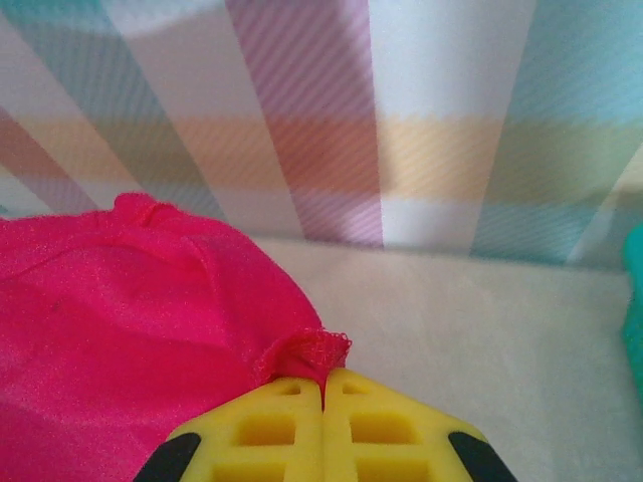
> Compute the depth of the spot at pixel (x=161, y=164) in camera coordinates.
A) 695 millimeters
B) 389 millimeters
B
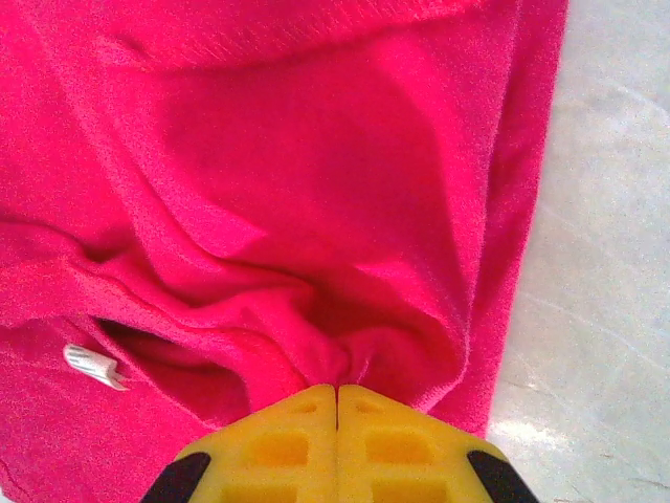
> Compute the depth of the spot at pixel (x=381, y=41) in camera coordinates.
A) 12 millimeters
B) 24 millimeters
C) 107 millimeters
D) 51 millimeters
C
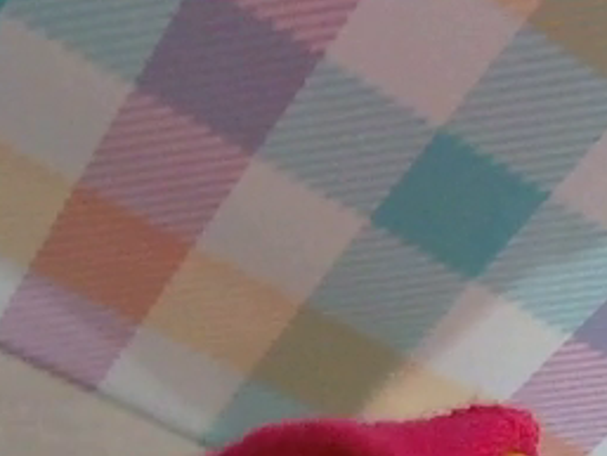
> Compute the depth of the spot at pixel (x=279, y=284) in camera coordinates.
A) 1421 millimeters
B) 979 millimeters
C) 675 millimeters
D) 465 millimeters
C
